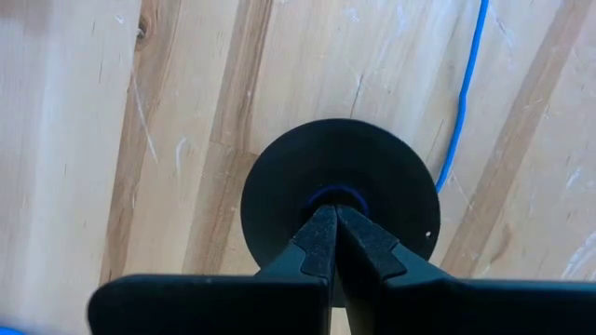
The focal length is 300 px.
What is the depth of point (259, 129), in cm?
13.1
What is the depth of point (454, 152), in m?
0.124
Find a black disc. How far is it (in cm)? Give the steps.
Pixel: (338, 161)
Endpoints: (242, 195), (434, 186)
Size in pixels = sqrt((434 - 242)^2 + (195 - 186)^2) = 192 px
Physical size ≈ 7.8 cm
Depth = focal length * physical size / size in pixels = 300 * 7.8 / 192 = 12.2 cm
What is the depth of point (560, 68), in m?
0.115
